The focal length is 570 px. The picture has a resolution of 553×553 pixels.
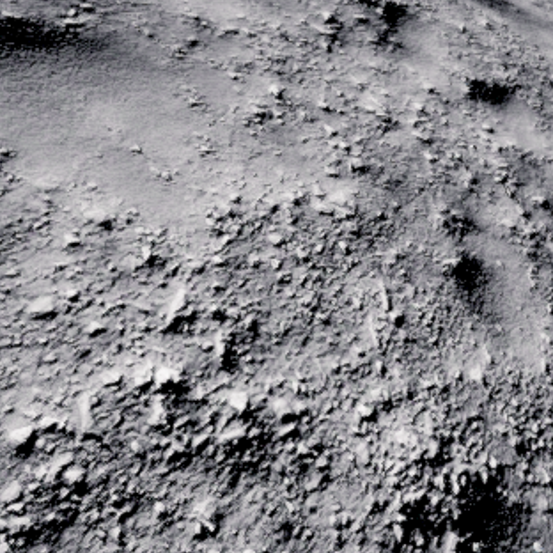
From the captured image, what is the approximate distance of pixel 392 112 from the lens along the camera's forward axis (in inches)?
156

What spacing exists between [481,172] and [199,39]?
211 centimetres

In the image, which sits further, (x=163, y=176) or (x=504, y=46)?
(x=504, y=46)

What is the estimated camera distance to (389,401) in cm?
260

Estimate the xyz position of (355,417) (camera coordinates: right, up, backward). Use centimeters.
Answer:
(30, -55, -248)

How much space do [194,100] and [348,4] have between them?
229 cm

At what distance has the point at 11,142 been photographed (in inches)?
92.8

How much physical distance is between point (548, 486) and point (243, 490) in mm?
1455

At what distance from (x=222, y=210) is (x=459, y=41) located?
12.0ft

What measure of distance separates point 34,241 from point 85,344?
48 cm

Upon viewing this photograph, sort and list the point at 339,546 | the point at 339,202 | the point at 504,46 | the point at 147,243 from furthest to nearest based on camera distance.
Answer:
the point at 504,46 > the point at 339,202 > the point at 147,243 > the point at 339,546

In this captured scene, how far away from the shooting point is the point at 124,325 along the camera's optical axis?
7.15ft

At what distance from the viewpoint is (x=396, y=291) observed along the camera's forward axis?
300 centimetres

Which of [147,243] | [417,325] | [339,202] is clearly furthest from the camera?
[339,202]

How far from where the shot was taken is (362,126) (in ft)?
12.1

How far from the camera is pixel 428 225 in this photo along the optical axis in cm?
342

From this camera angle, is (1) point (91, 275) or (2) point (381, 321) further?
(2) point (381, 321)

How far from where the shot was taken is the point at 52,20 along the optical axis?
289 centimetres

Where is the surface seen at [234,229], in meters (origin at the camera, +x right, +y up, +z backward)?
(-0.21, 0.23, -2.71)

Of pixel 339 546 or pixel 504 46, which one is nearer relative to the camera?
pixel 339 546

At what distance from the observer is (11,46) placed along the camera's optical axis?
2646 mm

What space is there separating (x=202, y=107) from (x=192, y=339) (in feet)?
4.75

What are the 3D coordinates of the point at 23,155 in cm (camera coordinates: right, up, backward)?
(-113, 54, -235)
